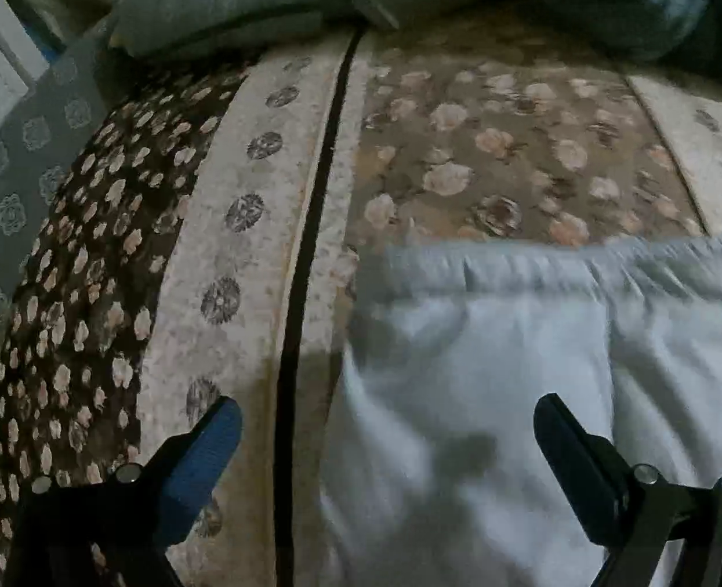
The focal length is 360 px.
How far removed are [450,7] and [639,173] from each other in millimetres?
423

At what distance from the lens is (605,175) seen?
0.285m

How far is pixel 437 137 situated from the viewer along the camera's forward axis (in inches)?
13.82

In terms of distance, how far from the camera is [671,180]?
10.60 inches

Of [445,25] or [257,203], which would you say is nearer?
[257,203]

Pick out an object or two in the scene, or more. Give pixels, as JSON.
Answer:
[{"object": "white garment", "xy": [588, 394]}]

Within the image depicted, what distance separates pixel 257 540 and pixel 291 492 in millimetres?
57

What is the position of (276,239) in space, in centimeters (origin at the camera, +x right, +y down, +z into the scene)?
(-8.2, -5.2, 34.3)

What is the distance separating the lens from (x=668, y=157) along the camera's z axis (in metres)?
0.281

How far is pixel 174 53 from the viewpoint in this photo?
1.802 ft

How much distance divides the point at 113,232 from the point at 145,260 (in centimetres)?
11.3

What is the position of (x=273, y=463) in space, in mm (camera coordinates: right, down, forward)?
(-72, 135, 260)

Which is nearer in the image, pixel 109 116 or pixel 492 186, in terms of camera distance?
pixel 492 186

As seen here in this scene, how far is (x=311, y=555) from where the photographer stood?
22.2 cm

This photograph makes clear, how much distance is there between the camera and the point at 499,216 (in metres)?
0.294

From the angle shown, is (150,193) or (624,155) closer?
(624,155)

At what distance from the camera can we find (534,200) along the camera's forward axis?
0.291 meters

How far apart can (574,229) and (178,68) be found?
816 mm
